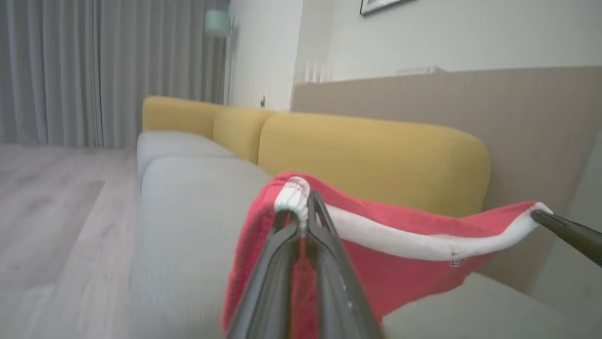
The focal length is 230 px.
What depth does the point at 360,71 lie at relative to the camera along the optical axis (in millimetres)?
1517

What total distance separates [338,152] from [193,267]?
0.619 m

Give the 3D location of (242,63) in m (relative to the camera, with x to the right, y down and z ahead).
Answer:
(-0.679, -1.338, 2.612)

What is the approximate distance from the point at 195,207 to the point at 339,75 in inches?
57.10

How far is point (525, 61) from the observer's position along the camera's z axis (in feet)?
2.718

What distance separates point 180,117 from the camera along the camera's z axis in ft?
7.624

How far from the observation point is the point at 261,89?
217.7 centimetres

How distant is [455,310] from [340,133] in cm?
65.7

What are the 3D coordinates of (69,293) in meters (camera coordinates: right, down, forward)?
(-0.760, 0.372, 0.705)

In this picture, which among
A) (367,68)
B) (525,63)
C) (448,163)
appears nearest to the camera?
(448,163)

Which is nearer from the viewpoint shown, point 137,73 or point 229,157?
point 229,157

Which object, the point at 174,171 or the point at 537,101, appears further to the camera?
the point at 174,171

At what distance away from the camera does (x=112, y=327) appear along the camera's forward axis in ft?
2.071

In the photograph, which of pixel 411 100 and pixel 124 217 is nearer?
pixel 411 100

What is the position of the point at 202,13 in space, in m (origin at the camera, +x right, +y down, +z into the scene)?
(-1.280, -2.141, 2.881)

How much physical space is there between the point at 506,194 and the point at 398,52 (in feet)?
3.217

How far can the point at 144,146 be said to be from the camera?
5.031 feet

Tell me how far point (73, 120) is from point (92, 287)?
2773mm

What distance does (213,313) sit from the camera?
1.172ft

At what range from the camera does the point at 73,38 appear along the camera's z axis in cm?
229.0

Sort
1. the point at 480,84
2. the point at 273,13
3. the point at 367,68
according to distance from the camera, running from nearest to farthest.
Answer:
1. the point at 480,84
2. the point at 367,68
3. the point at 273,13

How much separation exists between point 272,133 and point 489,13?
1137mm

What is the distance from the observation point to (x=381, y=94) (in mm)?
1073
